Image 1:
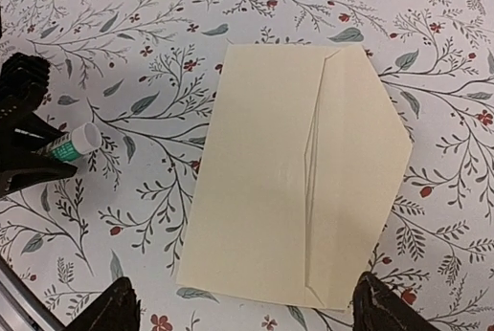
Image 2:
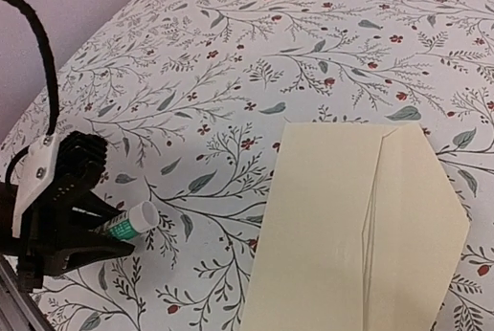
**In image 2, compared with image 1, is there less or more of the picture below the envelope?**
Less.

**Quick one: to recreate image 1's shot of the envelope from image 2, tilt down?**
Yes.

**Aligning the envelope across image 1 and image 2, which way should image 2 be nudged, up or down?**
Up.

